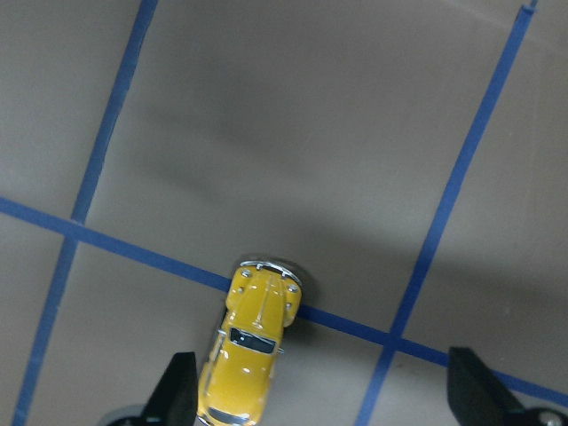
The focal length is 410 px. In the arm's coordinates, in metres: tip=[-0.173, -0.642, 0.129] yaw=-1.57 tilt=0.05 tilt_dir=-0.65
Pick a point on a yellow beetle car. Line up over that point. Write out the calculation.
Yellow beetle car: at (264, 292)
Spot straight below the gripper: (299, 284)
Error right in the picture ~ -0.024 m
Error up in the picture ~ -0.001 m
Picture right, in the arm's axes = (cos(yaw), sin(yaw)) = (cos(-1.57), sin(-1.57)) = (0.001, -1.000)
Picture up, in the arm's axes = (-sin(yaw), cos(yaw)) = (1.000, 0.001)
Move = error right * picture right + error up * picture up = -0.024 * (0.001, -1.000) + (-0.001) * (1.000, 0.001) = (-0.001, 0.024) m
Target = tip + move = (-0.173, -0.642) + (-0.001, 0.024) = (-0.174, -0.618) m
Length of the move = sqrt((-0.001)**2 + 0.024**2) = 0.024 m
Lined up before moving (within 0.02 m)? 0.024 >= 0.02, so no
